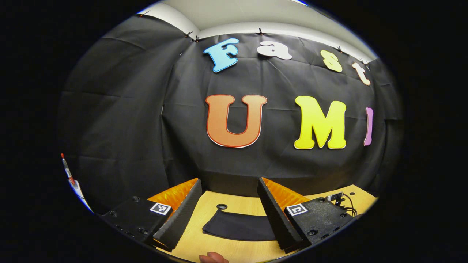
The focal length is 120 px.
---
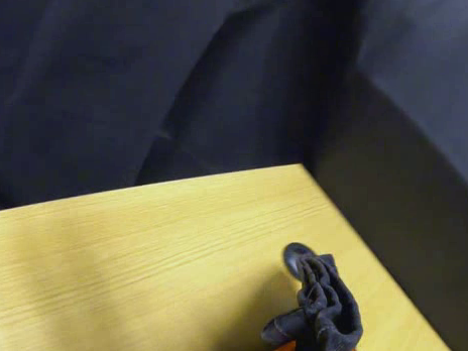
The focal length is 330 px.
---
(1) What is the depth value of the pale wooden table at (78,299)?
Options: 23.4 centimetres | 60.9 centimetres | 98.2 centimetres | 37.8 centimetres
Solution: 23.4 centimetres
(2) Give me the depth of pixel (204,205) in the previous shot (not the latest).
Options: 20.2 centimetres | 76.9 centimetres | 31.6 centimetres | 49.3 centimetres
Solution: 49.3 centimetres
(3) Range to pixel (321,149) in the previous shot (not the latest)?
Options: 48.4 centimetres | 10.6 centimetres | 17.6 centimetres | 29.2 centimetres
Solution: 48.4 centimetres
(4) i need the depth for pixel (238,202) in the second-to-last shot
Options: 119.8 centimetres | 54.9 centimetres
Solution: 54.9 centimetres
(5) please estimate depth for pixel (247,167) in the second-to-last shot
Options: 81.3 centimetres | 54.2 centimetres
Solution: 54.2 centimetres
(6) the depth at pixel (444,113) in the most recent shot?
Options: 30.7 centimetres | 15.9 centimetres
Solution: 30.7 centimetres
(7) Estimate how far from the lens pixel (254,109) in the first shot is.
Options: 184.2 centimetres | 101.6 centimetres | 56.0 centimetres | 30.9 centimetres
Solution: 56.0 centimetres
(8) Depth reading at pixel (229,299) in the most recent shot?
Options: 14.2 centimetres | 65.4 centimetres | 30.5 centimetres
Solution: 30.5 centimetres
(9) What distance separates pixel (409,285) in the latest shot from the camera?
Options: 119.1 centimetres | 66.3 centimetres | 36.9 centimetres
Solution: 36.9 centimetres
